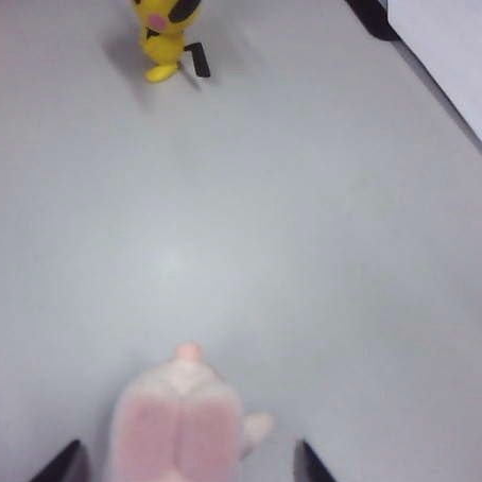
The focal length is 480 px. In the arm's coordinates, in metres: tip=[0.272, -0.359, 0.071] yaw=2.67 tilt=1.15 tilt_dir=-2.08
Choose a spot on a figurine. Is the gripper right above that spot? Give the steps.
Figurine: at (159, 472)
Where the gripper would land: (189, 449)
Error right in the image: about -0.005 m
Error up in the image: about -0.008 m
Image right, in the arm's axes = (cos(yaw), sin(yaw)) = (cos(2.67), sin(2.67)) = (-0.891, 0.454)
Image up, in the arm's axes = (-sin(yaw), cos(yaw)) = (-0.454, -0.891)
Move = error right * image right + error up * image up = -0.005 * (-0.891, 0.454) + (-0.008) * (-0.454, -0.891) = (0.008, 0.005) m
Target = tip + move = (0.272, -0.359) + (0.008, 0.005) = (0.280, -0.354) m
Length of the move = sqrt(0.008^2 + 0.005^2) = 0.009 m
Lined up (within 0.02 m)? 0.009 < 0.02, so yes
